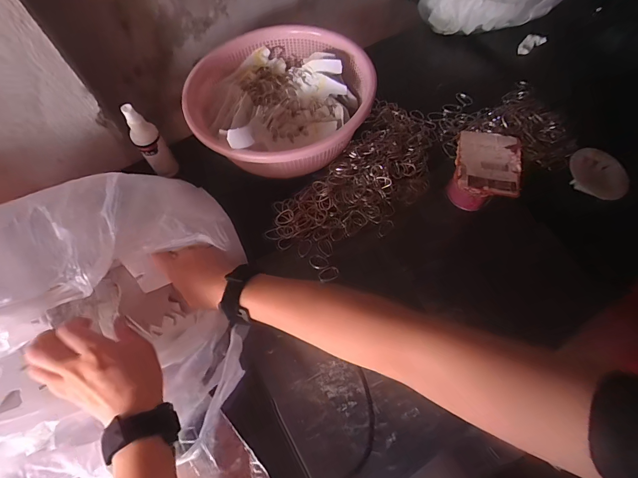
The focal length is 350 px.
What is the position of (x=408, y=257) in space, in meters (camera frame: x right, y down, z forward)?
(0.137, 0.028, 0.529)

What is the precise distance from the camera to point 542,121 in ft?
1.79

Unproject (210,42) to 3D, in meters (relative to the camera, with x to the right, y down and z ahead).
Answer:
(-0.197, -0.357, 0.632)

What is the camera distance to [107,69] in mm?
566

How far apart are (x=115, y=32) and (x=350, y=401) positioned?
639 mm

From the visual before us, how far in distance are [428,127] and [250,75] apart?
1.037ft

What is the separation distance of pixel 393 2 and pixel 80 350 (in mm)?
914

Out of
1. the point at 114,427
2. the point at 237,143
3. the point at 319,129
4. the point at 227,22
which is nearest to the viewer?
the point at 114,427

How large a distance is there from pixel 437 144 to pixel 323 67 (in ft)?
0.73

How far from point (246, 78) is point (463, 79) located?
438 millimetres

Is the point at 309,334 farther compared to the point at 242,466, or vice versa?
the point at 242,466

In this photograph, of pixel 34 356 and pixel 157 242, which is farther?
pixel 157 242

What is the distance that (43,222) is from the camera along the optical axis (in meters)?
0.36

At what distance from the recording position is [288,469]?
0.38m

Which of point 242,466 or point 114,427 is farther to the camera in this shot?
point 242,466

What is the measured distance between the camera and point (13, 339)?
1.195 feet

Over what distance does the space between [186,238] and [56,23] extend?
14.99 inches

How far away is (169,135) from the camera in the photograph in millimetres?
706

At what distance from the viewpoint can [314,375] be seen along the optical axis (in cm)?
42.7

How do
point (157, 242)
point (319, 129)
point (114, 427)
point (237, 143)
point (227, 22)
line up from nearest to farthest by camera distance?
1. point (114, 427)
2. point (157, 242)
3. point (237, 143)
4. point (319, 129)
5. point (227, 22)

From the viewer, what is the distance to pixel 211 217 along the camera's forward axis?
42.7 centimetres

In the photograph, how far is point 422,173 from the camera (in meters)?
0.55

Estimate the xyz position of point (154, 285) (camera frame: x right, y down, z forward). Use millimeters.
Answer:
(-206, 58, 437)
